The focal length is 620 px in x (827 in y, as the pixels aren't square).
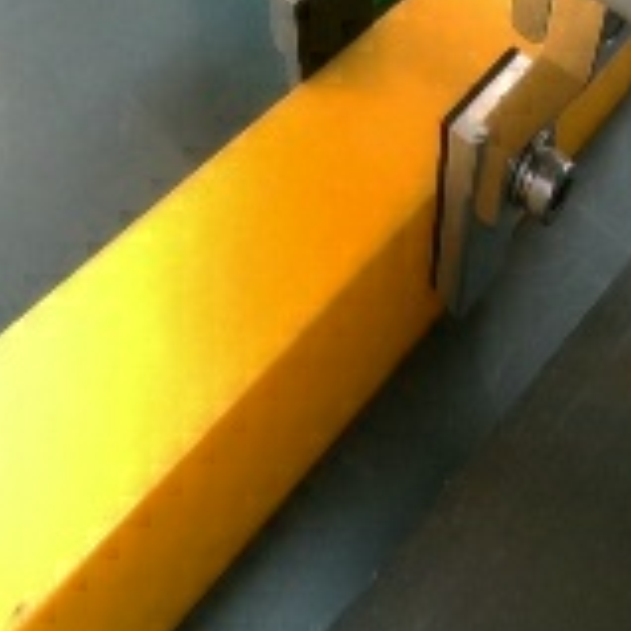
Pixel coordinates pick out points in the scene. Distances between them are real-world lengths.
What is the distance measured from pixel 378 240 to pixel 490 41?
0.05 m

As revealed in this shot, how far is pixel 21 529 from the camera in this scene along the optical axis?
3.63 inches

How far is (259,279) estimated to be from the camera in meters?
0.11

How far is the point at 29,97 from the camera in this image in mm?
201

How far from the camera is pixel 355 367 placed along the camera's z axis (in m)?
0.12

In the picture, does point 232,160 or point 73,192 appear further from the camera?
point 73,192

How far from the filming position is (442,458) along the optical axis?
133 mm

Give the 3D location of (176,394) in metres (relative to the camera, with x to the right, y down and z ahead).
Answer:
(-0.022, 0.010, 0.101)

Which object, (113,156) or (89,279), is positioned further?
(113,156)

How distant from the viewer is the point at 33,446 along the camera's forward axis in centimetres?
9.9

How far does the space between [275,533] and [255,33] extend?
132 mm

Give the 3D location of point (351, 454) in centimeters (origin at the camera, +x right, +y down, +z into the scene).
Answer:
(0.8, 2.3, 13.5)

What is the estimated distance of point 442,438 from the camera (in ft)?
0.44

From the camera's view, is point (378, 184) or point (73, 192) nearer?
point (378, 184)

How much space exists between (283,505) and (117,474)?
1.75 inches

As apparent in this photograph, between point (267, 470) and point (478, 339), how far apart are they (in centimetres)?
5.9

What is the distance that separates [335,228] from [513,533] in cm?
5.1

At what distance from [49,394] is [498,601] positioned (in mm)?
74

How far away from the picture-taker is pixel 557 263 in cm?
15.5

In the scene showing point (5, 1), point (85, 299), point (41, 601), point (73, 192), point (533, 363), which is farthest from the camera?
point (5, 1)

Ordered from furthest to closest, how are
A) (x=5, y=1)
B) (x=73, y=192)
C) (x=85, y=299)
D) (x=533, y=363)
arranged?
(x=5, y=1) → (x=73, y=192) → (x=533, y=363) → (x=85, y=299)

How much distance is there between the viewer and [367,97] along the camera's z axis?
5.16 inches

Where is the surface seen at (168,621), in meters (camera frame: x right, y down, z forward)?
(-0.027, 0.043, 0.116)
